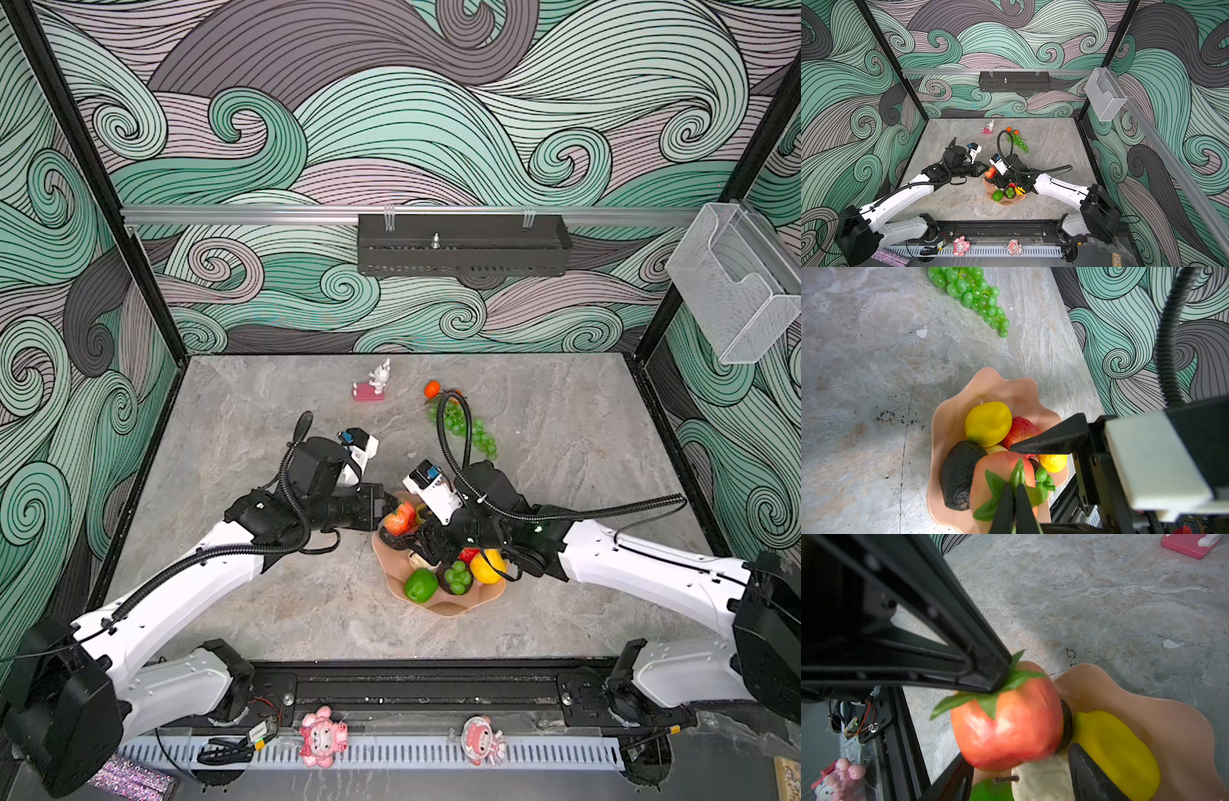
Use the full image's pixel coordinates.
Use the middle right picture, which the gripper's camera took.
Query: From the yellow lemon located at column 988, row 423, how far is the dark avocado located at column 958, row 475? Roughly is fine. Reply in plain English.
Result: About 7 cm apart.
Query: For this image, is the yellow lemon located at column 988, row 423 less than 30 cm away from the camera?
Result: yes
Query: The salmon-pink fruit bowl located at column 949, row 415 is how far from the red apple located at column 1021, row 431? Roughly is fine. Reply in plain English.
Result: Looks like 11 cm.
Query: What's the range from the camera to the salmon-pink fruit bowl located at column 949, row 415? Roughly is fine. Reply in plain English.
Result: Somewhere near 20 cm.
